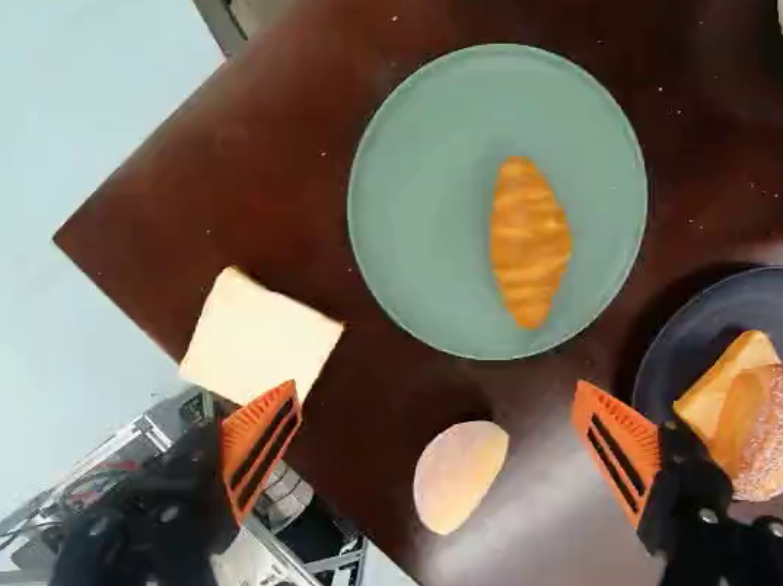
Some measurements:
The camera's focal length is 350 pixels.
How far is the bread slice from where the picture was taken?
30.2 cm
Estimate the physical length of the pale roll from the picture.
11.1 cm
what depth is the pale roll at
30.3 cm
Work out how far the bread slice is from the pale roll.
21.3 cm
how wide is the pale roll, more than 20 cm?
no
